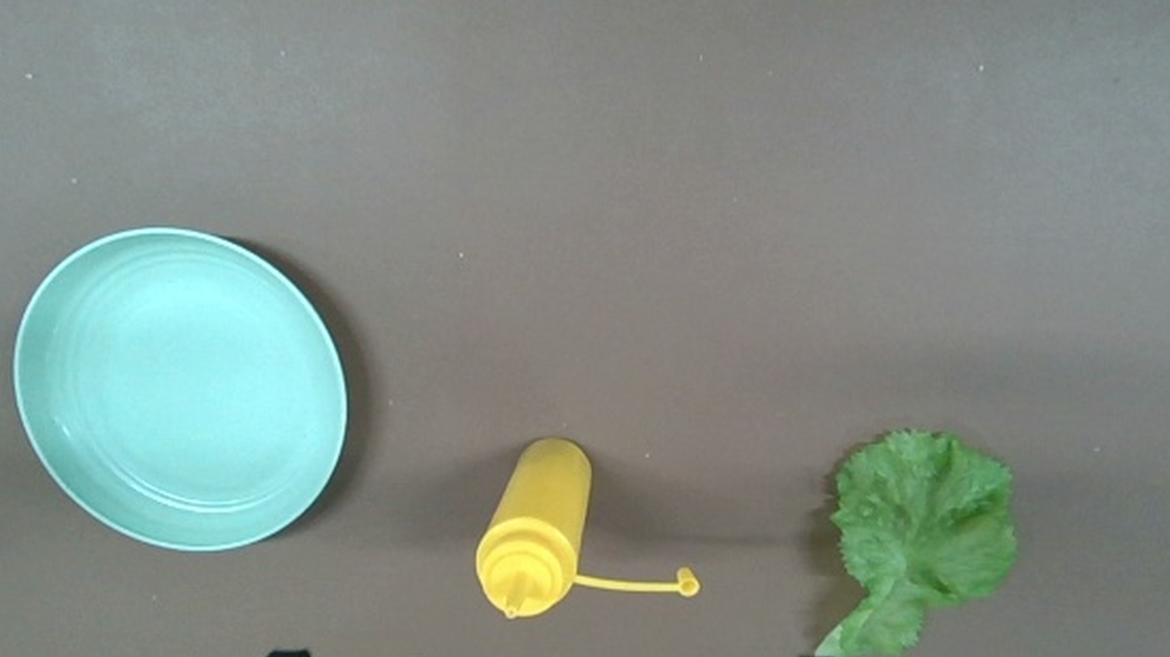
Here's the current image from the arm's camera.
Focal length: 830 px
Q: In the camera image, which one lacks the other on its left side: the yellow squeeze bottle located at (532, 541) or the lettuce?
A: the yellow squeeze bottle
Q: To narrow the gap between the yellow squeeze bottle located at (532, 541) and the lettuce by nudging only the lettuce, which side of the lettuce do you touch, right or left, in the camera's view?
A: right
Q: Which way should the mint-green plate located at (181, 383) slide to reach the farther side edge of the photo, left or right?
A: right
